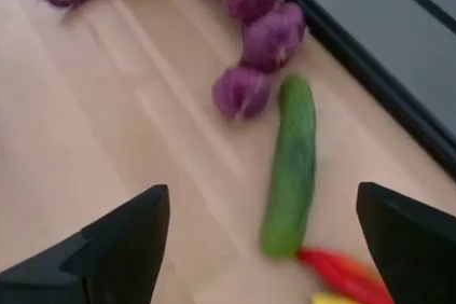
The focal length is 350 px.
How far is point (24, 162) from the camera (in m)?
0.294
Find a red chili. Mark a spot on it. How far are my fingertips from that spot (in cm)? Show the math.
Where the fingertips would meet: at (269, 201), depth ≈ 10.9 cm
Red chili: at (348, 276), depth ≈ 24.8 cm
Forward = object depth − fingertip depth = 24.8 − 10.9 = 13.9 cm
Right of the fingertips ≈ 7.0 cm
Down from the fingertips ≈ 7.7 cm
Straight-line distance = √(forward² + right² + down²) = √(13.9² + 7.0² + 7.7²) = 17.4 cm
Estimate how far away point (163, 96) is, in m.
0.330
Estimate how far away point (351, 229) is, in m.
0.285
